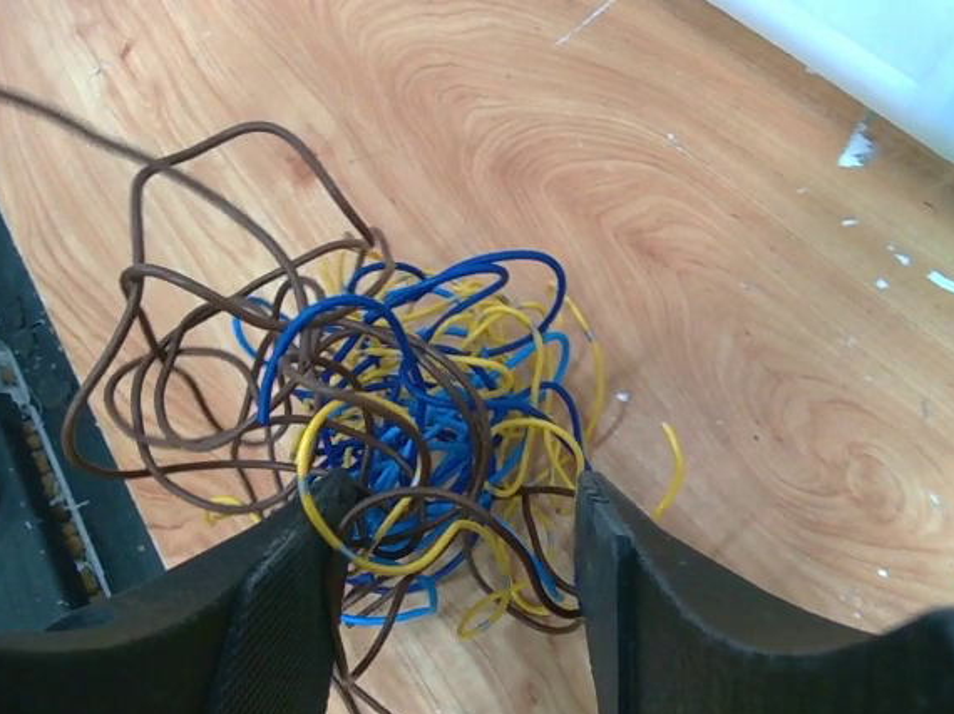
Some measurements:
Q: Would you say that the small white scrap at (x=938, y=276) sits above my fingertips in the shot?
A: yes
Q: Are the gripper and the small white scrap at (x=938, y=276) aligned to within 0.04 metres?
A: no
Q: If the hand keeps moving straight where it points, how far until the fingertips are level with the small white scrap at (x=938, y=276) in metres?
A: 0.047
